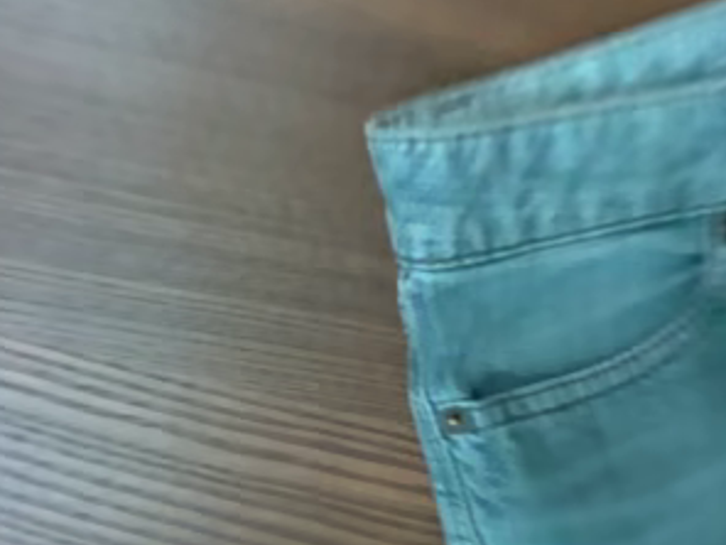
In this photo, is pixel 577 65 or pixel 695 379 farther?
pixel 695 379

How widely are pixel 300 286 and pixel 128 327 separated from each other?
0.056m

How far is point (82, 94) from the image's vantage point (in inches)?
9.72

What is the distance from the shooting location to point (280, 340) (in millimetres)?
262

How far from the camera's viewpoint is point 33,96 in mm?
248

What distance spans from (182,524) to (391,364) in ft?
0.301

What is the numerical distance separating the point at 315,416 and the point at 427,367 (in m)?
0.041

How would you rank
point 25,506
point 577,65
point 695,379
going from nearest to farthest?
point 577,65
point 695,379
point 25,506

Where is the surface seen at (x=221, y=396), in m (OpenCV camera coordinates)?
(-0.045, 0.041, 0.267)

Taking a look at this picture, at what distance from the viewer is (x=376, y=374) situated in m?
0.264

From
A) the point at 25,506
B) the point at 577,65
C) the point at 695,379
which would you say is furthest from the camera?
the point at 25,506

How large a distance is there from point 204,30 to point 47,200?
0.070 meters

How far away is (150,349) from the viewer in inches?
10.43

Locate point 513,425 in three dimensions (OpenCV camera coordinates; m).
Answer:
(0.051, 0.052, 0.263)

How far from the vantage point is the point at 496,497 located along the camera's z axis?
27.0 cm

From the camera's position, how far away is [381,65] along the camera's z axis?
0.240m

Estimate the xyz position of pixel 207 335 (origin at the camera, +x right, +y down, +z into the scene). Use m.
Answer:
(-0.048, 0.020, 0.263)

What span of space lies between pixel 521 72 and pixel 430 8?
3.2cm

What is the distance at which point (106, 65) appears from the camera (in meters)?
0.245

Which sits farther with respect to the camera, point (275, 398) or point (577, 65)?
point (275, 398)

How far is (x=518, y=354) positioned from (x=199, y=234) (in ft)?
0.353

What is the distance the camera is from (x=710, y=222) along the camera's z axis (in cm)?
24.3
